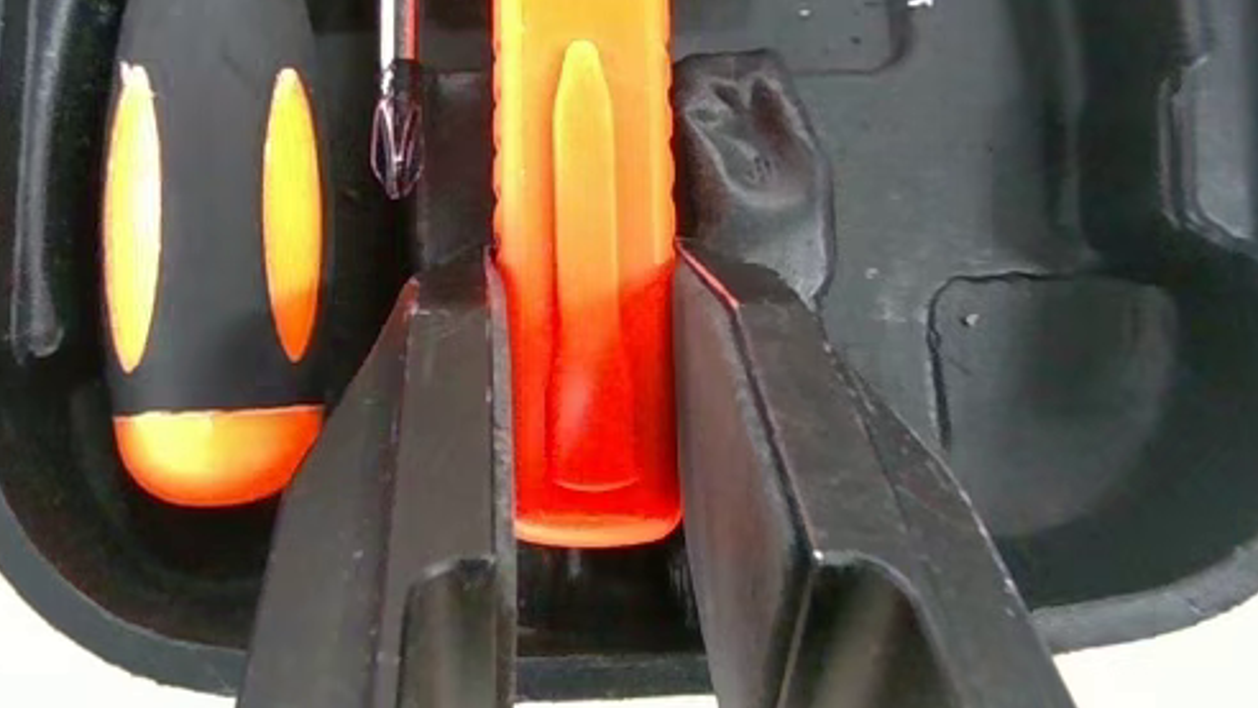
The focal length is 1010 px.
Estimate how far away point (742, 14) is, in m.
0.126
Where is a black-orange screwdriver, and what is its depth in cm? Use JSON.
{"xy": [213, 198], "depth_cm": 10.4}
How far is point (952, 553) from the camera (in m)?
0.060
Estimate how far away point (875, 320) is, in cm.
11.8
